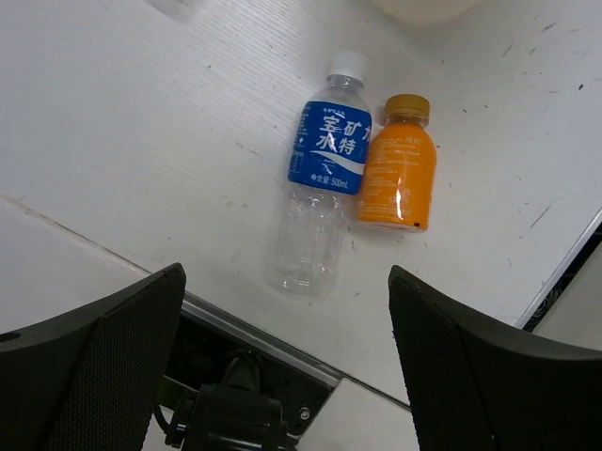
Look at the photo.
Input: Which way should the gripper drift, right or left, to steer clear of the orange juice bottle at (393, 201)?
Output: left
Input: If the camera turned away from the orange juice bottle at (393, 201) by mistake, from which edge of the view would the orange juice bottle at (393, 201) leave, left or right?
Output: right
